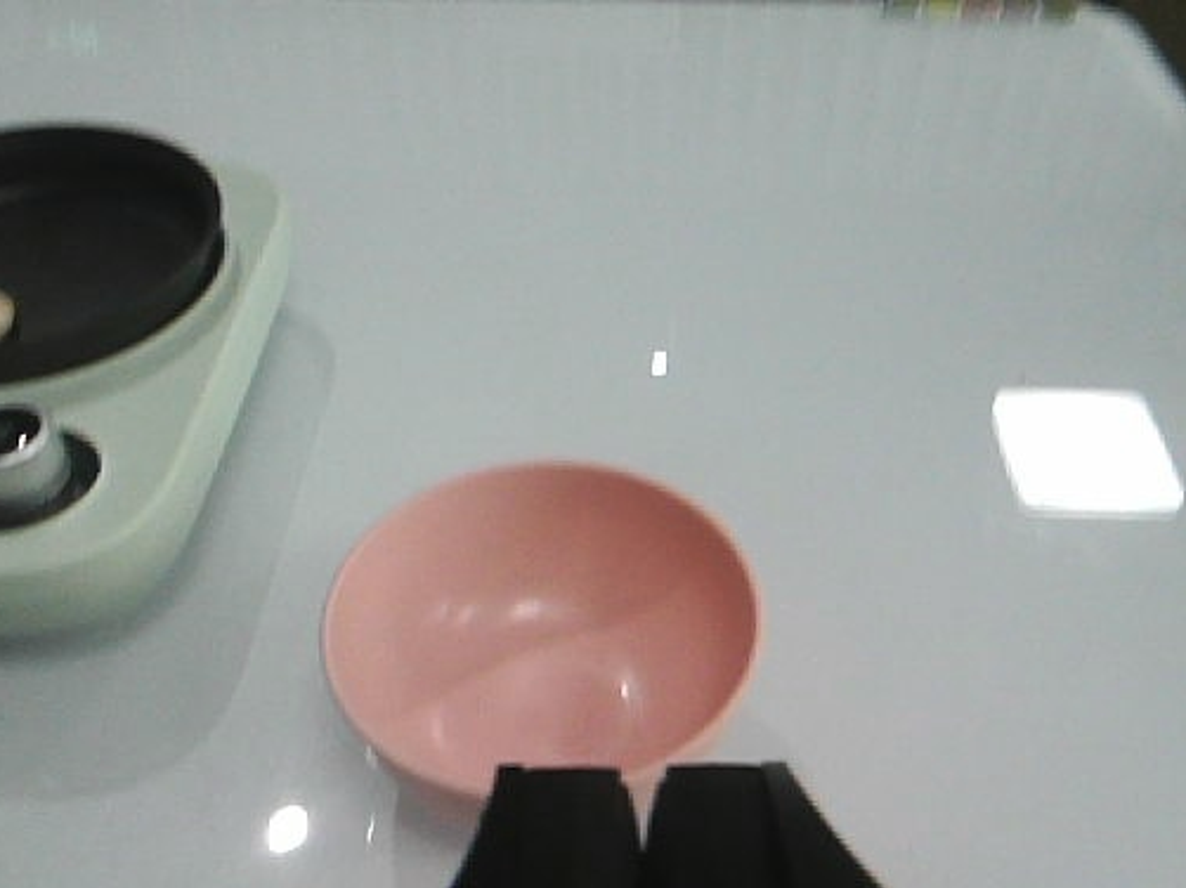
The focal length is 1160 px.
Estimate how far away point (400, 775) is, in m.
0.332
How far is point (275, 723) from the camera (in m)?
0.401
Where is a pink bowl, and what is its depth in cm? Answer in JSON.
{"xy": [542, 615], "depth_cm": 40.4}
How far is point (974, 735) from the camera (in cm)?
40.3
